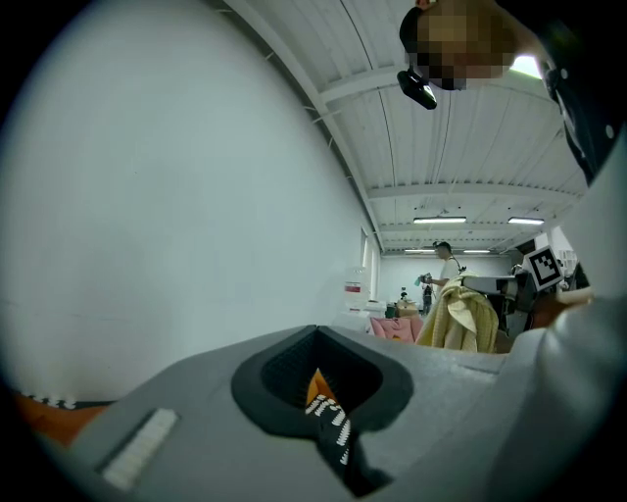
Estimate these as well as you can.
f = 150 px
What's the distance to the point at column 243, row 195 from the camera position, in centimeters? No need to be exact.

I'd estimate 65 centimeters.

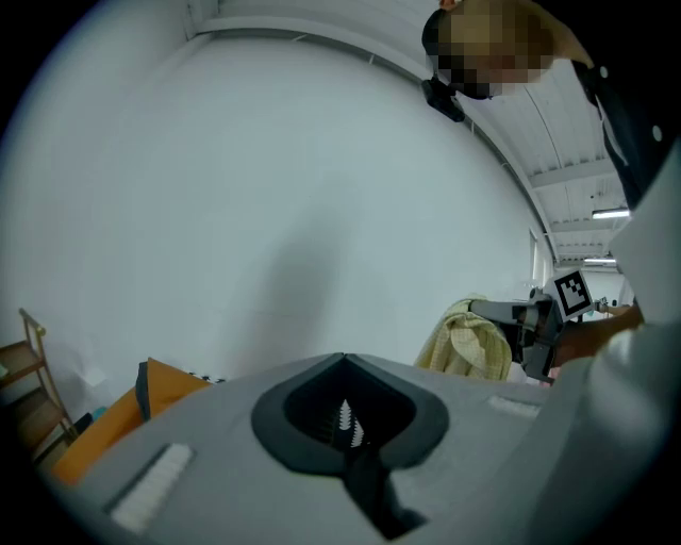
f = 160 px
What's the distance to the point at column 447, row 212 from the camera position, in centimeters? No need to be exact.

I'd estimate 81 centimeters.

